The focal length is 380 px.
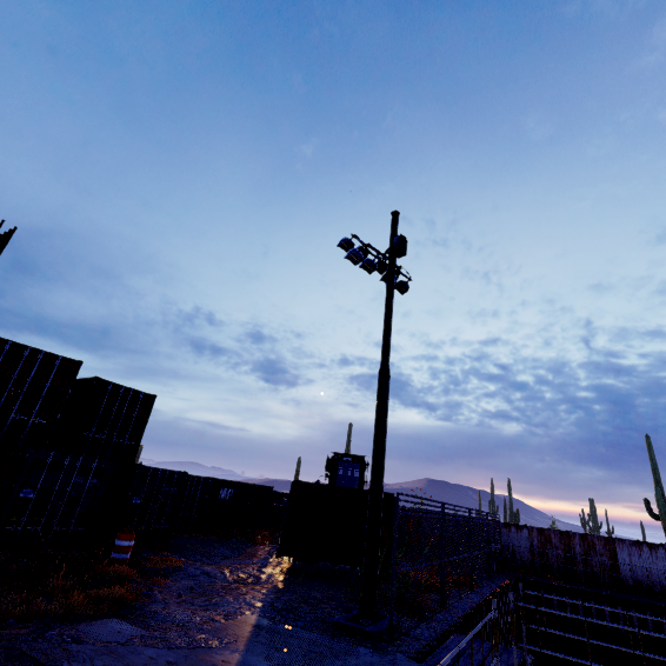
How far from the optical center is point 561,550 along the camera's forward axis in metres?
20.7

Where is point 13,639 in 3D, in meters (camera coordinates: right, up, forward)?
(-4.47, -4.26, 5.55)

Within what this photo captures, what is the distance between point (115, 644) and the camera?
5873 millimetres

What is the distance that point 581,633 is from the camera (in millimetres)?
17400

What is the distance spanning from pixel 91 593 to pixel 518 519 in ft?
160

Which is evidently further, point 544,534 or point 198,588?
point 544,534

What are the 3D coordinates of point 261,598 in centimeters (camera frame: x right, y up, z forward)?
(-167, -619, 922)

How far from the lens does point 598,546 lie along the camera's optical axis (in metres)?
20.1

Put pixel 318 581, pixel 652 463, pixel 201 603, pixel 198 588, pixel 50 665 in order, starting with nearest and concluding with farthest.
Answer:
pixel 50 665
pixel 201 603
pixel 198 588
pixel 318 581
pixel 652 463

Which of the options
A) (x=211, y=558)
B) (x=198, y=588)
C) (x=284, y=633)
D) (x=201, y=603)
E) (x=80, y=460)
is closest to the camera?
(x=284, y=633)

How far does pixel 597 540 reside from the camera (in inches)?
795

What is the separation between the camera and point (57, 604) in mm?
7019

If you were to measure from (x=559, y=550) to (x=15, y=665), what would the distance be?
2379 cm

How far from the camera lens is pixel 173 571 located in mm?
11048

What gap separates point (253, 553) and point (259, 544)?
2.55 meters

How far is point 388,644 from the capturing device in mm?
7571

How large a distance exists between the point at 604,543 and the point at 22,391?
26.2 meters

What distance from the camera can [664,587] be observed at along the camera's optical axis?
1836 cm

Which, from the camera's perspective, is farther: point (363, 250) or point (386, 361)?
point (363, 250)

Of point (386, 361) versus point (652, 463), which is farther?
point (652, 463)

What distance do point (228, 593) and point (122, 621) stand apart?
3.22 m

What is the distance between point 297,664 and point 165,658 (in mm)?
1915

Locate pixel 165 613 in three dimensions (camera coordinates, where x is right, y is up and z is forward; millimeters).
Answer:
(-3178, -5286, 7470)
